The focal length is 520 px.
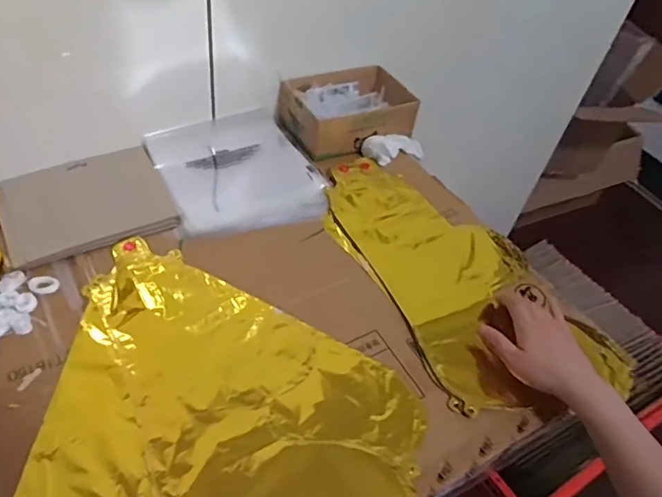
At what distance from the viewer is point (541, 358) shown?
558mm

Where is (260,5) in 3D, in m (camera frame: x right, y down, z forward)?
(-0.104, -0.357, 0.759)

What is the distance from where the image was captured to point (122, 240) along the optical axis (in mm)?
633

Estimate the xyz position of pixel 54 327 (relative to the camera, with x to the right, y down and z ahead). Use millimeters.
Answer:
(-299, 86, 543)

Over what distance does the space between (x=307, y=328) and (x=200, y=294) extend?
0.131 meters

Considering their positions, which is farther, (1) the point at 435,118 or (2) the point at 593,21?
(1) the point at 435,118

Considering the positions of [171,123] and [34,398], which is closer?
[34,398]

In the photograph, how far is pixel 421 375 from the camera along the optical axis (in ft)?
1.885

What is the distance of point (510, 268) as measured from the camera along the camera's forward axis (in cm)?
72.4

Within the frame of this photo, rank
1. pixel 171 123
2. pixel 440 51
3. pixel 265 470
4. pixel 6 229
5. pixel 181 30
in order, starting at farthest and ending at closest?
pixel 440 51 > pixel 171 123 > pixel 181 30 > pixel 6 229 > pixel 265 470

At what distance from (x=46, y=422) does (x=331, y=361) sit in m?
0.287

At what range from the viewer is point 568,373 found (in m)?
0.543

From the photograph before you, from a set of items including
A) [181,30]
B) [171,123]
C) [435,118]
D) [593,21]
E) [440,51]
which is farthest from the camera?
[435,118]

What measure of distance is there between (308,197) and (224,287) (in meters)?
0.210

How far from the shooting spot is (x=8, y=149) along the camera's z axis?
25.22 inches

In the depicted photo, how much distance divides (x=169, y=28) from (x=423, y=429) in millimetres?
584

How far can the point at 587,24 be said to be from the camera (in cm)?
123.7

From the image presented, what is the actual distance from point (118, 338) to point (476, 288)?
442 millimetres

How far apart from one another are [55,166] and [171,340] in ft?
1.086

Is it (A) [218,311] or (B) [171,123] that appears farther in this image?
(B) [171,123]

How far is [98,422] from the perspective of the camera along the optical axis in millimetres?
480

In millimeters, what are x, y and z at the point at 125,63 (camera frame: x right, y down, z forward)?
(-276, -248, 680)

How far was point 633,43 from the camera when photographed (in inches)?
62.55
